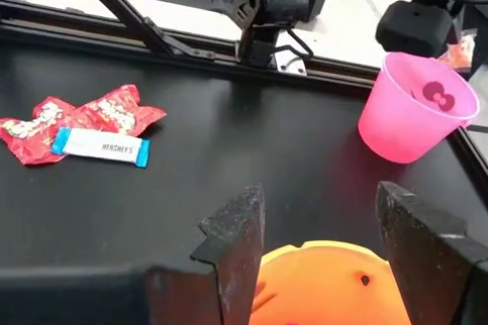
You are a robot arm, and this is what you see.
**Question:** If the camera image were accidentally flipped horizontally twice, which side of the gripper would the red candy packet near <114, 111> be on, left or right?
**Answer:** left

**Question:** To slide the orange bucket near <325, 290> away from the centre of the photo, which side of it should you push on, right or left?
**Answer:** left

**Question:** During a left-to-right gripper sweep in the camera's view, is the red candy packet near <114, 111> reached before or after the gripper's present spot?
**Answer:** before

